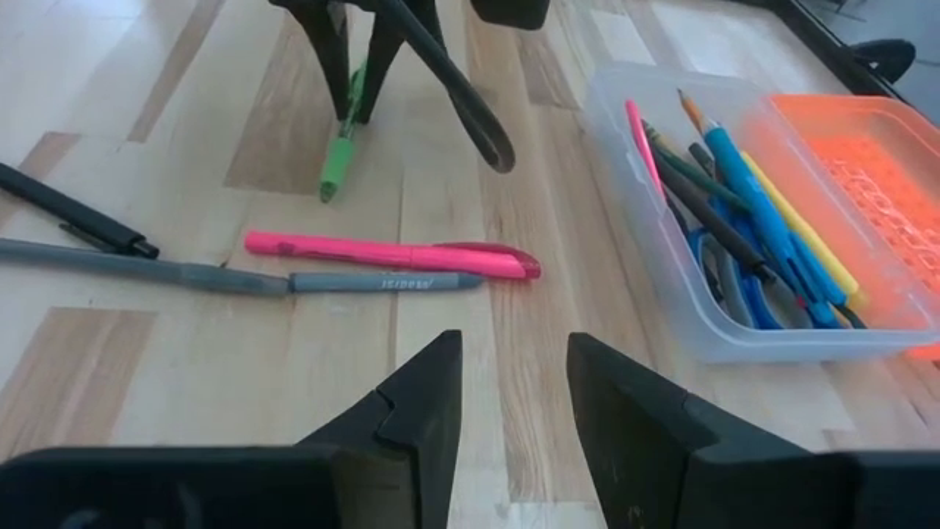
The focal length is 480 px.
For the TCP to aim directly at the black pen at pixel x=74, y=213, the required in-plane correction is 17.9 centimeters left and 0.6 centimeters up.
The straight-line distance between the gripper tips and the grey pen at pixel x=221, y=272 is 14.8 centimeters.
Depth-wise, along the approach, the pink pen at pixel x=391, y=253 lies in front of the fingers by 11.5 centimeters.
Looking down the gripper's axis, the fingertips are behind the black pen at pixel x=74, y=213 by 10.0 centimeters.
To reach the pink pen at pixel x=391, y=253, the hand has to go left.
